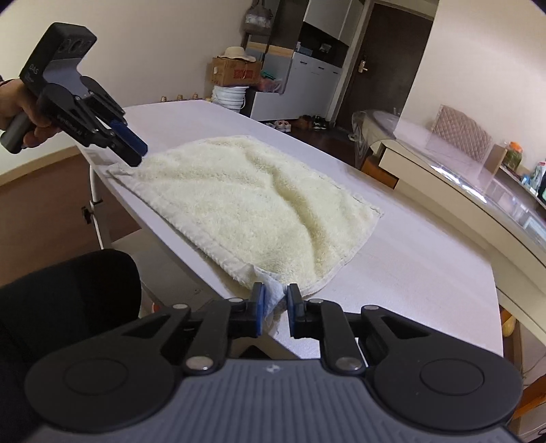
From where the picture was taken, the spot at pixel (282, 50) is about 2.05 metres away.
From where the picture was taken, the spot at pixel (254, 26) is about 1.74 metres away.
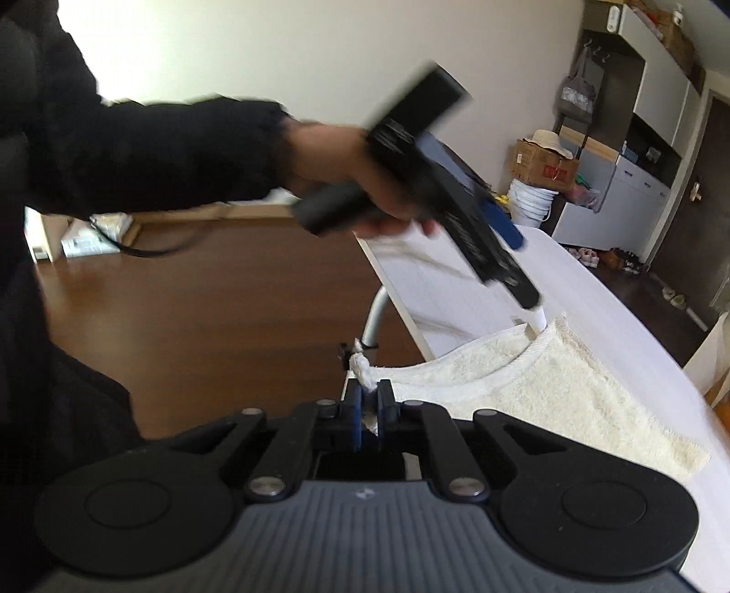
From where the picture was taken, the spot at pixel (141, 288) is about 1.22 metres away.
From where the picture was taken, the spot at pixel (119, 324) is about 1.05 metres away.
